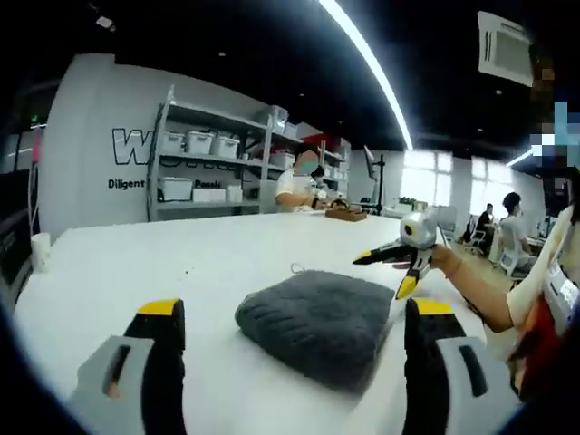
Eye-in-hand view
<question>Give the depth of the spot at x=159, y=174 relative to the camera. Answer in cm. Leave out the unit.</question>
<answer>200.1</answer>
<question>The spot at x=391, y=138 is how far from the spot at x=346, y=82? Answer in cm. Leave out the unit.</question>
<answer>307.0</answer>
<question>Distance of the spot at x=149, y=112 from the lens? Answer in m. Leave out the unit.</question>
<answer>1.671</answer>
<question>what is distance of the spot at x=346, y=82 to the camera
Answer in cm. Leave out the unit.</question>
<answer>243.7</answer>
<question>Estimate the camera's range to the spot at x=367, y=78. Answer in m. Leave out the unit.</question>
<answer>2.235</answer>
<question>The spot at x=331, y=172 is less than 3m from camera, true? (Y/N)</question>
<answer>N</answer>
